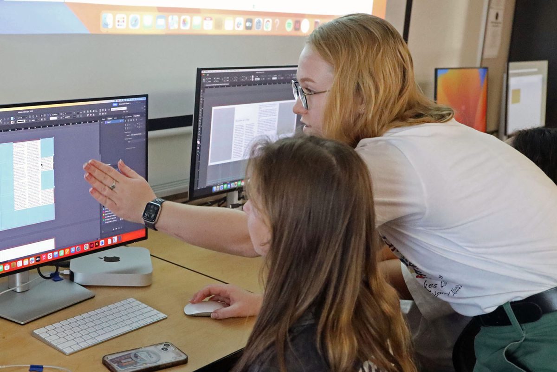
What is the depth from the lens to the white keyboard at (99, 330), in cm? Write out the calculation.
Edges: (32, 334), (166, 316)
True span across the line of sight ~ 28.2 cm
Span in pixels = sqrt((166 - 32)**2 + (334 - 316)**2) = 135 px
Focal length ~ 630 px
Distance from the camera = focal length * true span / span in pixels = 630 * 28.2 / 135 = 131.6 cm
